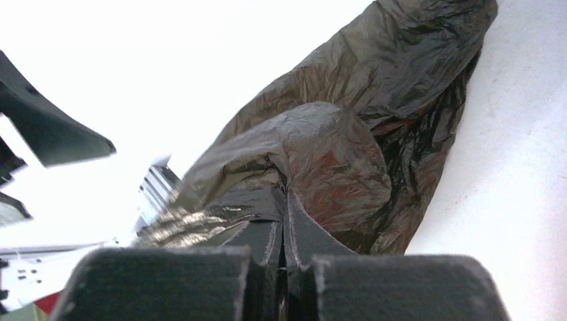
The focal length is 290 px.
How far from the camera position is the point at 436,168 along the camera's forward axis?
40.2 cm

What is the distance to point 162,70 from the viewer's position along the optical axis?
71.9 cm

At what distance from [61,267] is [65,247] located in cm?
38.0

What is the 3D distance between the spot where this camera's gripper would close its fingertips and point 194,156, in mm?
642

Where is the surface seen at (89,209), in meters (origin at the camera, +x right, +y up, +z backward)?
(-0.524, -0.131, -0.762)

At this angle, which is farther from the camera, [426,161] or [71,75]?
[71,75]

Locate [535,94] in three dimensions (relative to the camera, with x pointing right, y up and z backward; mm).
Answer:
(344, 91, -393)

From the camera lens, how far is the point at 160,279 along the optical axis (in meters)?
0.031

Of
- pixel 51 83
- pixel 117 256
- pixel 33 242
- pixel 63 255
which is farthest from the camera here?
pixel 33 242

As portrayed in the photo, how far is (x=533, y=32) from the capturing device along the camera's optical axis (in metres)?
0.409

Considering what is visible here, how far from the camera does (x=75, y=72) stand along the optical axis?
594mm

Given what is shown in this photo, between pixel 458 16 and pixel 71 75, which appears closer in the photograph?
pixel 458 16

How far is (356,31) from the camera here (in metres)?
0.489

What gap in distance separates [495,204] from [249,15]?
26.84 inches

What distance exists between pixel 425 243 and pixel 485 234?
0.256 ft

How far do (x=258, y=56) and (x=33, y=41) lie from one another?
0.434 m

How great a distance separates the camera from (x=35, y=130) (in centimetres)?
23.8

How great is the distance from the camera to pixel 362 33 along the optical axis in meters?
0.484

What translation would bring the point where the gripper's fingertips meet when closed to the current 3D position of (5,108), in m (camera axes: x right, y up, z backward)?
(-0.225, 0.059, -0.081)

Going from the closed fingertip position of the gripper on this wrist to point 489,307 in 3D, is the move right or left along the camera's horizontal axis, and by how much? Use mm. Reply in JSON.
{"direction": "right", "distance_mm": 23}

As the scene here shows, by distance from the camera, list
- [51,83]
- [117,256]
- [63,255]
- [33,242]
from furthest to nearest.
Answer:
[33,242]
[51,83]
[63,255]
[117,256]

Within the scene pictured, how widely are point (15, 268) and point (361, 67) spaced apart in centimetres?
62.2

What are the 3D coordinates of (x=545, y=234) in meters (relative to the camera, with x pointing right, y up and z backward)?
(0.326, -0.092, -0.358)

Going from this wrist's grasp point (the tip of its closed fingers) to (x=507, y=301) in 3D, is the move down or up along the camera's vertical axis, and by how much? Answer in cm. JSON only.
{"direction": "down", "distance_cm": 16.3}

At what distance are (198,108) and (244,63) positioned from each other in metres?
0.178

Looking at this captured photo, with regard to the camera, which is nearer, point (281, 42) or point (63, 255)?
point (63, 255)

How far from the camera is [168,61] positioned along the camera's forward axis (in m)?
0.718
